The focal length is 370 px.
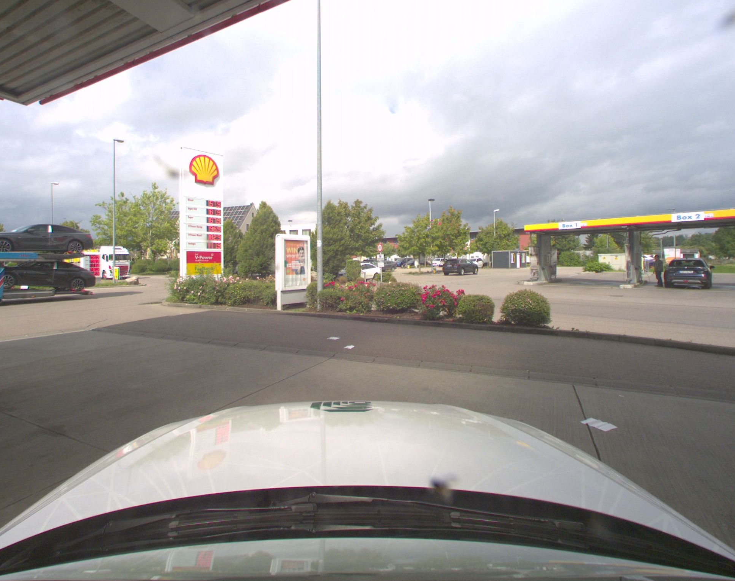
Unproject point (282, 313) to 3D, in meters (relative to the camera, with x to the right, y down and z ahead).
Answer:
(-2.77, 0.73, 11.76)

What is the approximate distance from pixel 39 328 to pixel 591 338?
13290 mm

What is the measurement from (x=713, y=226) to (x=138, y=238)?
70.9 metres

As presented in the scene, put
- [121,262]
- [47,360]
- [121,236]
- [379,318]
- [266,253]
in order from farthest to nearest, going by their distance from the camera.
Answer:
[121,236], [121,262], [266,253], [379,318], [47,360]

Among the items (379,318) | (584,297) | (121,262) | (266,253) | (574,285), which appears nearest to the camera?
(379,318)

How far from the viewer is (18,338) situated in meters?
8.06

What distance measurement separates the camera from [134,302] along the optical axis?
1680cm

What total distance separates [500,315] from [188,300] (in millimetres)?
12057

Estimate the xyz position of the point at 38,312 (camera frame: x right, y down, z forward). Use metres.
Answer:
(-12.12, 0.84, 12.74)

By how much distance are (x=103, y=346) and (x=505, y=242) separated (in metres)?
54.9

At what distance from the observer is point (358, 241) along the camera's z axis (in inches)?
1169

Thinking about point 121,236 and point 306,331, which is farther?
point 121,236

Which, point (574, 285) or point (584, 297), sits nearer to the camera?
point (584, 297)

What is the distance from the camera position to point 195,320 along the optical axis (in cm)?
1055

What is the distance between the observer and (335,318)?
10.8 m

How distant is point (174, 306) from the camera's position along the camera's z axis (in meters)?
14.6

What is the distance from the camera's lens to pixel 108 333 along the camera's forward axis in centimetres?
881

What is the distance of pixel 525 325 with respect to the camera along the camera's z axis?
872 cm

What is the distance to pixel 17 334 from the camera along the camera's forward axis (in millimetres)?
8522

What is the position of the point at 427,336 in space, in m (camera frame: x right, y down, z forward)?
(1.20, 0.93, 7.88)

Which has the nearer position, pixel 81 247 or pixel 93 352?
pixel 93 352

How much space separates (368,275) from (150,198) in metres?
46.9

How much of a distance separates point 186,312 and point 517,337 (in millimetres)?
10499
